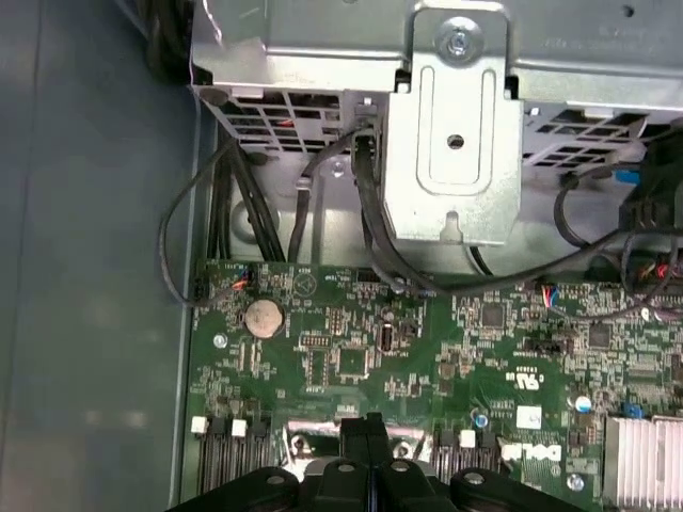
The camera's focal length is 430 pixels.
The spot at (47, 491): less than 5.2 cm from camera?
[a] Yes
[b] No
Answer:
[b] No
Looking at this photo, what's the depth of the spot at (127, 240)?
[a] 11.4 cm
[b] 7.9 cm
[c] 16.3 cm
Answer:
[c] 16.3 cm
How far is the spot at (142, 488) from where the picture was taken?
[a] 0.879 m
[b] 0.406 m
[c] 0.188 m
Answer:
[c] 0.188 m
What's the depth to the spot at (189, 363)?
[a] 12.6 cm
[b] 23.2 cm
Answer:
[b] 23.2 cm
